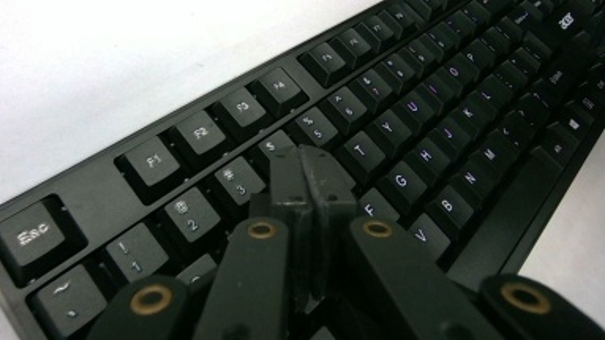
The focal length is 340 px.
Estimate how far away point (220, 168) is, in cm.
11.9
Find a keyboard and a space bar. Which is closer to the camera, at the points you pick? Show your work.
Keyboard: at (443, 90), depth ≈ 15.9 cm
Space bar: at (482, 256), depth ≈ 12.7 cm
Comparison: 12.7 < 15.9
Closer: space bar
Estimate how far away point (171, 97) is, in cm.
14.9
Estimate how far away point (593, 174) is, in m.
0.188
